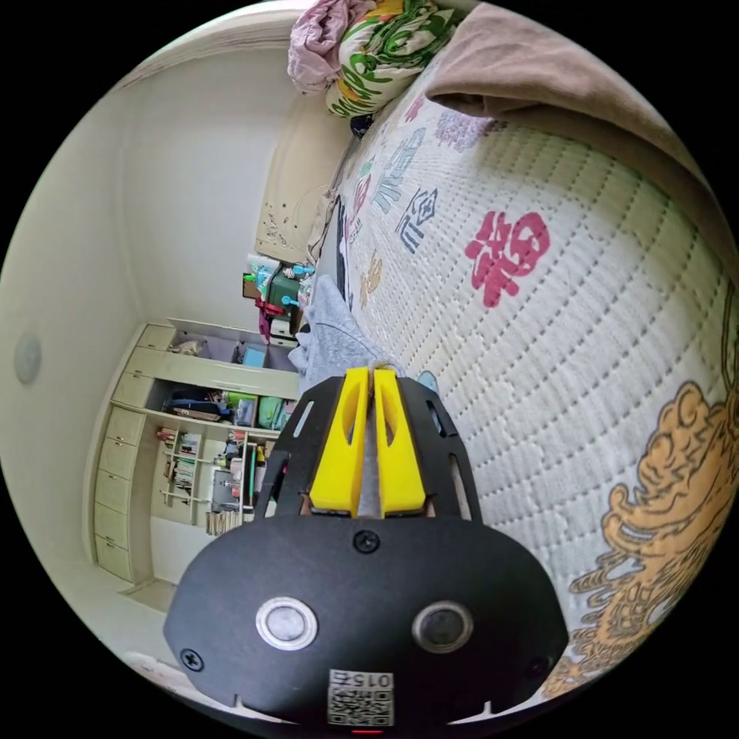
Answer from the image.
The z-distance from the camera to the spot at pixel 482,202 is 12.1 cm.
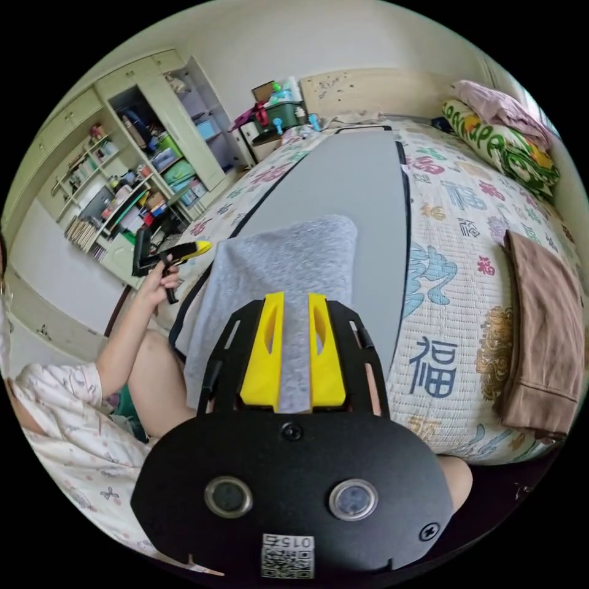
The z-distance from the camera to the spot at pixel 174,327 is 35.4 cm.
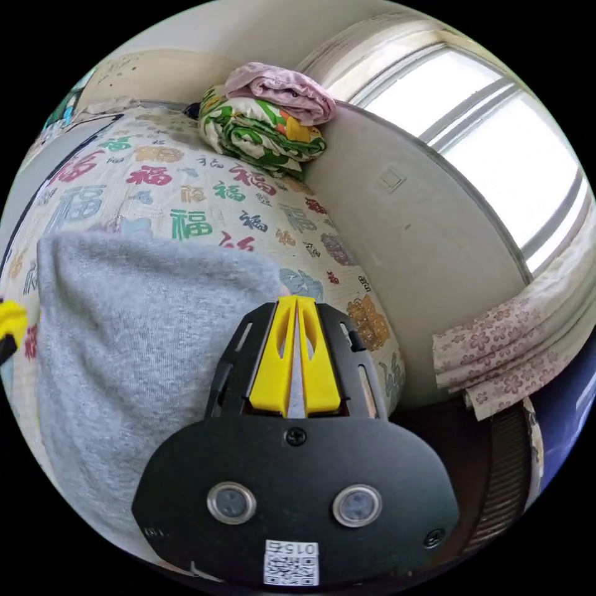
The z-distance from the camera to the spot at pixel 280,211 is 56.2 cm.
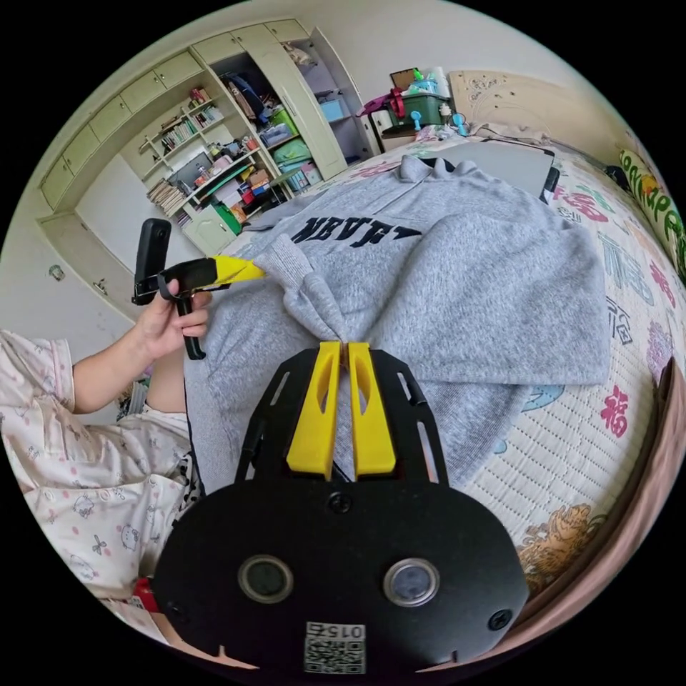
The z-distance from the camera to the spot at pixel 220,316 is 31.5 cm.
